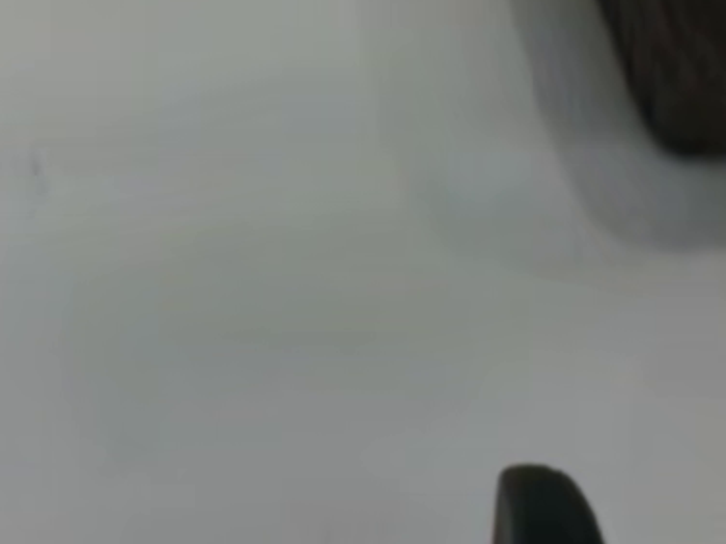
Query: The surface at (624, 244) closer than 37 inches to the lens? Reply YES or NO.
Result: YES
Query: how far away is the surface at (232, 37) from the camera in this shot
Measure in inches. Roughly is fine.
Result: 20 inches, roughly.
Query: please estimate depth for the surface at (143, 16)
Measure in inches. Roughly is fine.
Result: 20 inches, roughly.
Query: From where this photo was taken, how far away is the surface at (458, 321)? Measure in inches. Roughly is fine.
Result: Maybe 18 inches.
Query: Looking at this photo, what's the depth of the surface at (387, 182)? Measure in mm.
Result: 483 millimetres, roughly.
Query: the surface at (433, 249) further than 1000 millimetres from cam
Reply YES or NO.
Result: NO
